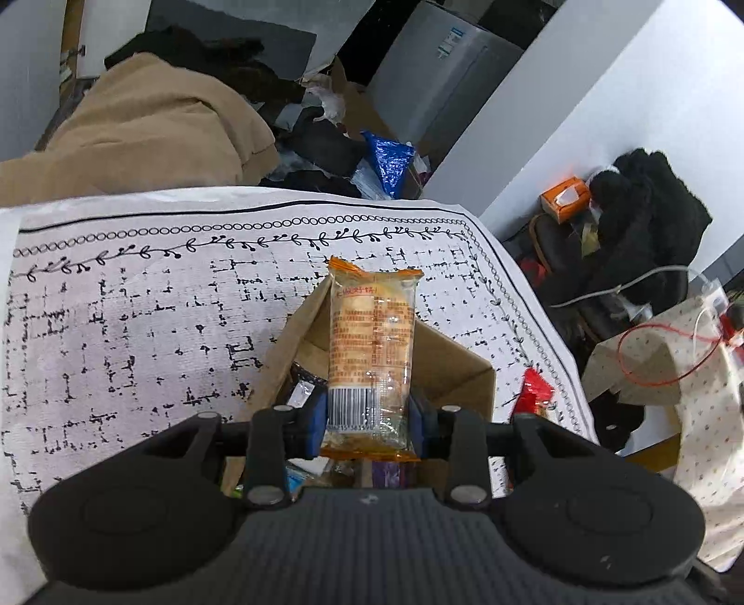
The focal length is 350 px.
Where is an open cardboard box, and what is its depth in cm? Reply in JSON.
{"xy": [458, 367], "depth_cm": 27.4}
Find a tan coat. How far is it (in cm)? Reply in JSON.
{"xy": [139, 130], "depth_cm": 39.6}
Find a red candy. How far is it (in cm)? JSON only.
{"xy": [534, 388], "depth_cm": 17.8}
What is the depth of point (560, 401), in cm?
41.8
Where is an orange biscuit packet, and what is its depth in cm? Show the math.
Position in the image: (370, 344)
Opposite edges: (362, 454), (375, 272)
Span in pixels = √((375 − 362)² + (454 − 272)²) = 182 px
Real span ≈ 7.8 cm
Depth = focal length × real span / span in pixels = 350 × 7.8 / 182 = 15.0 cm
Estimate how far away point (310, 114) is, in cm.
119.9
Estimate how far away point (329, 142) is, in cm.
121.4
